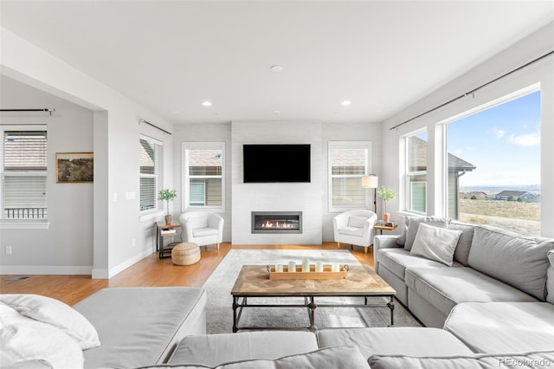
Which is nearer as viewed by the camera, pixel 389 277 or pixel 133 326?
pixel 133 326

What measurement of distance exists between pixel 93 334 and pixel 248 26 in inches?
94.2

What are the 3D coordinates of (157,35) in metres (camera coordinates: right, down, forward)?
(-1.08, -1.35, 2.34)

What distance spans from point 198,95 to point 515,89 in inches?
152

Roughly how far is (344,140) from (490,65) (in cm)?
321

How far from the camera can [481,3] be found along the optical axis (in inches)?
77.0

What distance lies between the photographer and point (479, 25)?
2229mm

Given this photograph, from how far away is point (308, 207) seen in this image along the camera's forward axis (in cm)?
564

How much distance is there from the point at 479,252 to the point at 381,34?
2.25 meters

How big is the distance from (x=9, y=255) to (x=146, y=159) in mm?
2403

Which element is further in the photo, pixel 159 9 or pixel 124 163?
pixel 124 163

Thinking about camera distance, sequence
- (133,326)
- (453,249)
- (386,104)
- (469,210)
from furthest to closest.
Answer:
(386,104) → (469,210) → (453,249) → (133,326)

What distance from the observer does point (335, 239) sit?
5246 mm

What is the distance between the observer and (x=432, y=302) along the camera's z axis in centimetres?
213

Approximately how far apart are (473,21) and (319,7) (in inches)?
52.0

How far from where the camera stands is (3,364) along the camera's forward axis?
0.77 meters

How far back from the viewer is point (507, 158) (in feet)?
9.45

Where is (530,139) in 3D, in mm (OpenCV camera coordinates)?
(2577, -454, 2635)

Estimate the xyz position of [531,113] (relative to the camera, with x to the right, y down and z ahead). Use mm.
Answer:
(2560, -708, 2600)

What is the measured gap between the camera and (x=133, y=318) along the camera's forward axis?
5.10 feet

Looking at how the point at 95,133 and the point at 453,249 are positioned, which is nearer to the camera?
the point at 453,249

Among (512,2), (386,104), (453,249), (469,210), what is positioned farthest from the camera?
(386,104)

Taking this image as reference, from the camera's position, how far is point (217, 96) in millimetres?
4031
